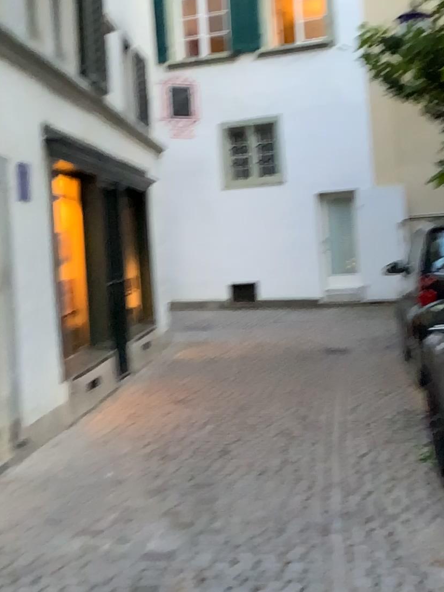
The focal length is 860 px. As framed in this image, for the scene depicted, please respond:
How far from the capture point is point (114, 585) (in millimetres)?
3689

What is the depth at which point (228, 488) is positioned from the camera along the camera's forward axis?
5.07 m

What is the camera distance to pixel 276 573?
3781 millimetres

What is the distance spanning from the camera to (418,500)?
4573mm

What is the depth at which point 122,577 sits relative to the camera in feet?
12.4

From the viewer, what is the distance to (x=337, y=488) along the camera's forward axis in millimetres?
4911
